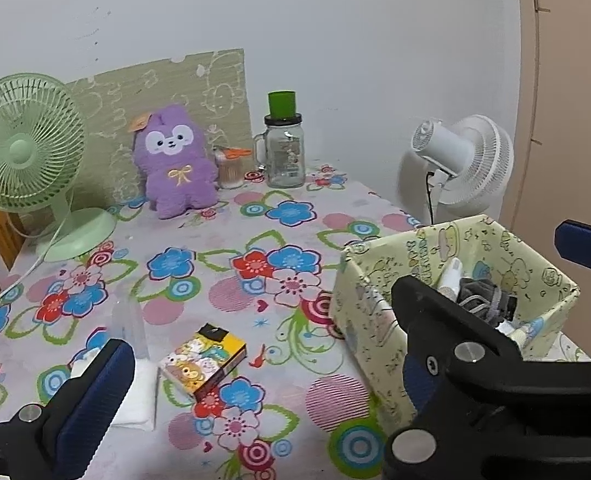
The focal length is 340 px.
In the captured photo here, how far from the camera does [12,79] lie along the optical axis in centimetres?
30.2

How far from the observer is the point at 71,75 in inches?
19.68

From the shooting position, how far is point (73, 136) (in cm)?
40.5

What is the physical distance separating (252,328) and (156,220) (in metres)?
0.339

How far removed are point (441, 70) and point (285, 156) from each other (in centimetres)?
62.6

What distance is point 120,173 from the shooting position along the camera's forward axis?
642 mm

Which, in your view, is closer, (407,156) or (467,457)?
(467,457)

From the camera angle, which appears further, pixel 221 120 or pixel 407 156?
pixel 407 156

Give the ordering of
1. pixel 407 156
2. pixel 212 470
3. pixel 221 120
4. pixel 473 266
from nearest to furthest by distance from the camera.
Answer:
pixel 212 470, pixel 473 266, pixel 221 120, pixel 407 156

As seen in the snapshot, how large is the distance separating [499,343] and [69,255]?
60.6 centimetres

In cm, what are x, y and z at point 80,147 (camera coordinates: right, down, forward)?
(-32.2, -14.3, 42.4)

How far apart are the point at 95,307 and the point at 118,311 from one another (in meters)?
0.050

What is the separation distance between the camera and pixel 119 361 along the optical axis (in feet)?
0.314

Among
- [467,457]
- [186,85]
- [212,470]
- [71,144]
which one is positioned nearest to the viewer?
[467,457]

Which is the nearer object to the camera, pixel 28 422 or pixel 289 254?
pixel 28 422

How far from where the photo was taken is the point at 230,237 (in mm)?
521

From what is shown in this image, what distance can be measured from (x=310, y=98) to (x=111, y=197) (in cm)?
50.8

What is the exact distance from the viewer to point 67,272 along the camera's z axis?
454mm

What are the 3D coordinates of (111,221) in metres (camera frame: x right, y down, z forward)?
(-0.349, -0.037, 0.576)

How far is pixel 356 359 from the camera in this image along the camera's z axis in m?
0.317

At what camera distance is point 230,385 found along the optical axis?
0.961ft

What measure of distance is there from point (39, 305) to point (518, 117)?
59.74 inches

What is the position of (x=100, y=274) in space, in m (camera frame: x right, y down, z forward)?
(-0.292, 0.051, 0.448)
